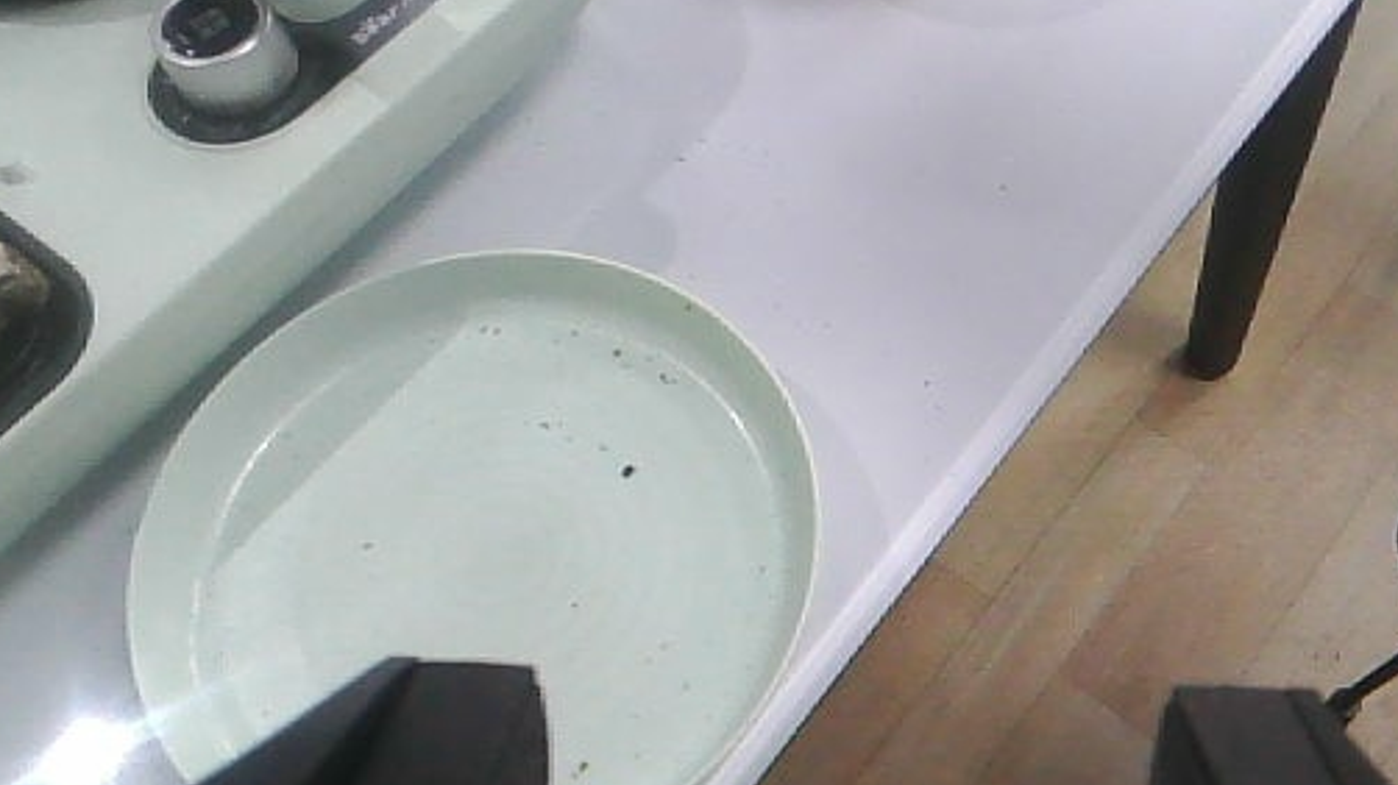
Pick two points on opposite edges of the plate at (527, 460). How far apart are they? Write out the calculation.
Real size ≈ 18.1 cm
Edges: (166, 464), (800, 615)
Size in pixels = √((800 - 166)² + (615 - 464)²) = 652 px
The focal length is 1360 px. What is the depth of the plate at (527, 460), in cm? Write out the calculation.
Depth = focal length · real size / size in pixels = 1360 · 18.1 / 652 = 37.8 cm
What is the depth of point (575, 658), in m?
0.370
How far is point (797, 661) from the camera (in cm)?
37.1
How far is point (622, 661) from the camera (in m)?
0.369
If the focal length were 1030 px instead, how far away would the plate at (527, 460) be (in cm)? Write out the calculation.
Depth = focal length · real size / size in pixels = 1030 · 18.1 / 652 = 28.6 cm
